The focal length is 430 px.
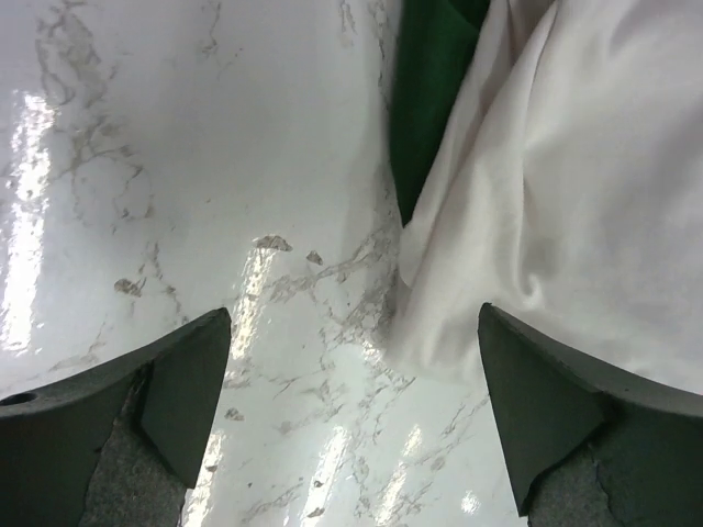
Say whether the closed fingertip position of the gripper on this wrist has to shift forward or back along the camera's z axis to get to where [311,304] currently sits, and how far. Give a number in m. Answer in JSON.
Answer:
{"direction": "forward", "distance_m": 0.063}

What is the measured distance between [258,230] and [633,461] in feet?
0.51

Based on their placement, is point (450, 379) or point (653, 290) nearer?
point (653, 290)

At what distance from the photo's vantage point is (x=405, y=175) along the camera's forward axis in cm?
20.3

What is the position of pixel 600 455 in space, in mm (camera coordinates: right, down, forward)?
(43, 34, 75)

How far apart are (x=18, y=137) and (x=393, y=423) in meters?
0.23

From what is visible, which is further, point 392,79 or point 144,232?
point 392,79

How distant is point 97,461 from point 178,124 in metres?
0.12

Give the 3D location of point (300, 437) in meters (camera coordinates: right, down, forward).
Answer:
(-0.032, 0.097, 0.241)

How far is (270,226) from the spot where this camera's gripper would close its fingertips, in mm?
64

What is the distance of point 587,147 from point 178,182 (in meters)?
0.17

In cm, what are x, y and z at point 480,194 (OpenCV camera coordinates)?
(5.2, -3.0, 18.2)

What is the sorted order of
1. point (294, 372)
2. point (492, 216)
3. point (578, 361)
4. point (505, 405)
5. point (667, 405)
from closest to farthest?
point (667, 405) → point (578, 361) → point (505, 405) → point (492, 216) → point (294, 372)

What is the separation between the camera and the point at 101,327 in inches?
6.79

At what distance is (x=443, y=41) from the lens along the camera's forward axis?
17.9 centimetres

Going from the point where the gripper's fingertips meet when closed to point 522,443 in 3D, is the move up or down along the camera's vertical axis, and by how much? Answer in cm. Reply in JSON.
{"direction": "down", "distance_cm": 2.7}

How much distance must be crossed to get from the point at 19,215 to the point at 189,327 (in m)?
0.08

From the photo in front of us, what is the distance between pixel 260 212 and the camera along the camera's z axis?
0.604 feet

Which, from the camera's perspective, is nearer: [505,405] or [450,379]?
[505,405]

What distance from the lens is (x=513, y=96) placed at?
0.548 ft

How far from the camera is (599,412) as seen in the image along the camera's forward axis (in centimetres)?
7.5

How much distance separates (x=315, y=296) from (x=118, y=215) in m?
0.09

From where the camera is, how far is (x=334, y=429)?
250 millimetres

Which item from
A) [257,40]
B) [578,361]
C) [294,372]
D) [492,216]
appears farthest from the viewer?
[294,372]

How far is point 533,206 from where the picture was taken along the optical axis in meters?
0.20

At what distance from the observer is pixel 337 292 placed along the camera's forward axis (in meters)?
0.22

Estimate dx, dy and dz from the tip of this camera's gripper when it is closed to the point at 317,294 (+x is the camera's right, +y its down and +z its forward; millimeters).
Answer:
(-18, -4, 63)
